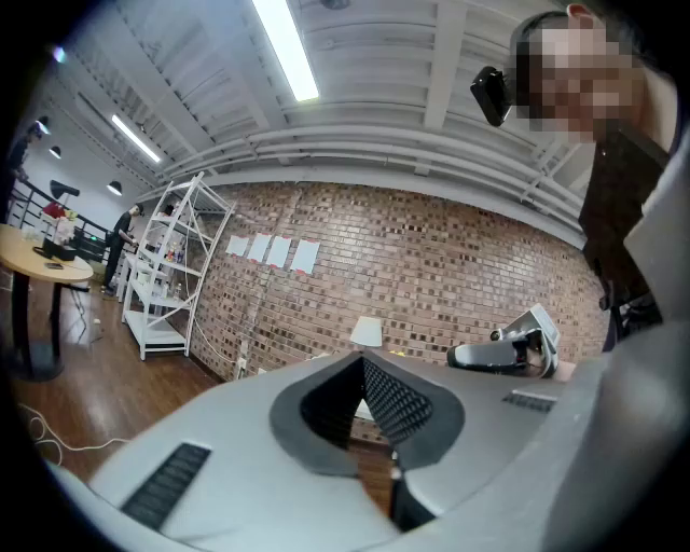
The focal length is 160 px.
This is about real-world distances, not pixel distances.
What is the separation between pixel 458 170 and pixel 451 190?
0.234 m

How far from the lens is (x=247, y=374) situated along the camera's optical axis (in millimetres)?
1142

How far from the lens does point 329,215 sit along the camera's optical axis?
4.900 feet

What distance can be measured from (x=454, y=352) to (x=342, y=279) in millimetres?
1183

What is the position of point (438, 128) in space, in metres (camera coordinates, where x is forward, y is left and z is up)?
(1.054, -0.706, 1.241)

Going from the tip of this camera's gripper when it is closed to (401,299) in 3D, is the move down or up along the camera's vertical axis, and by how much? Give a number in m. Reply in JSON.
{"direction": "down", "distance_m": 0.166}

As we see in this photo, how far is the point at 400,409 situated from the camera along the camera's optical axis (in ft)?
0.202

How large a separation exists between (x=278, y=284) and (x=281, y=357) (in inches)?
24.72

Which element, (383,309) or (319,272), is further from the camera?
(319,272)

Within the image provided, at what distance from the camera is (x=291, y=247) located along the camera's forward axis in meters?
1.438

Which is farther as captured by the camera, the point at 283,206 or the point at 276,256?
the point at 283,206

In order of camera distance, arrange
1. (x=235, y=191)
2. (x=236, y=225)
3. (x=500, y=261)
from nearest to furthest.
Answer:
(x=500, y=261) → (x=236, y=225) → (x=235, y=191)

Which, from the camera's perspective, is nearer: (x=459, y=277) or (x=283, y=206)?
(x=459, y=277)

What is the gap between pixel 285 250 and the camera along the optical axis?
1436 millimetres

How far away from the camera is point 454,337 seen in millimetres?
1094

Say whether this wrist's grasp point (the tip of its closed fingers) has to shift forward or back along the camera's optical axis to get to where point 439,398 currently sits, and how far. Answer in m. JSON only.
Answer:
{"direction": "back", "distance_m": 0.062}

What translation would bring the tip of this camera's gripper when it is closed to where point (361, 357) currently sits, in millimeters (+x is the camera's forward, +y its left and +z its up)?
(-8, 5, -5)

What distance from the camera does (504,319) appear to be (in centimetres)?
107.0

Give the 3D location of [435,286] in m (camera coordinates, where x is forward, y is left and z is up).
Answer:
(1.219, -0.621, -0.123)

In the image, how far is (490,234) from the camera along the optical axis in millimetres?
1283

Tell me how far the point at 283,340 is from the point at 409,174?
2.015m

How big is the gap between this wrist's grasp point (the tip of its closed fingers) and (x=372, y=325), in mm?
923

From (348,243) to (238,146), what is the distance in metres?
1.863

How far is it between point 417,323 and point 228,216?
232.6 cm

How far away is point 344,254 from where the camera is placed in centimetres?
136.7

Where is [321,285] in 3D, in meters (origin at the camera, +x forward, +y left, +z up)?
(1.314, 0.289, -0.118)

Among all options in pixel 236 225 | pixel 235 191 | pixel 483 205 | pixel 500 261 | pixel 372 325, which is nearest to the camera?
pixel 372 325
